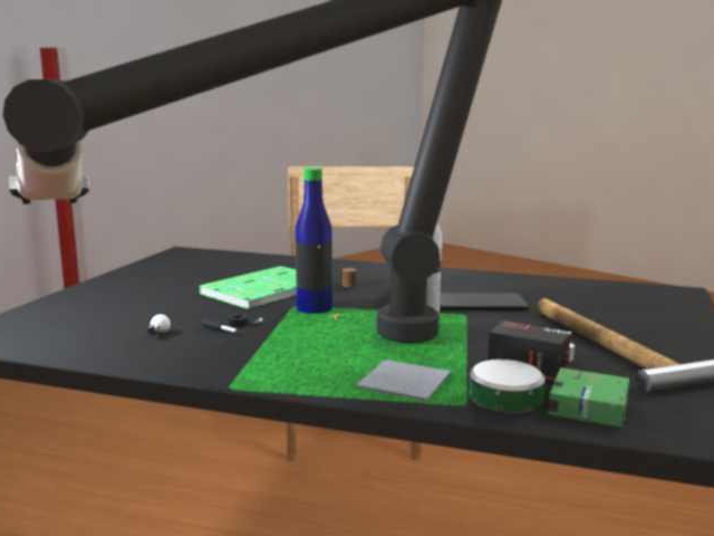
Of the phone @ column 482, row 302 and the box @ column 589, row 396, the one in front from the camera's view is the box.
Of the can @ column 507, row 386 and the hammer @ column 637, row 354, the one in front from the camera's view is the can.
Of the point at column 317, row 230 and the point at column 382, row 286, the one in front from the camera's view is the point at column 317, row 230.
Of the point at column 457, row 55 and the point at column 228, row 436, the one in front from the camera's view is the point at column 457, row 55.
Of the point at column 398, row 340 and the point at column 293, row 532, the one in front from the camera's view is the point at column 398, row 340.
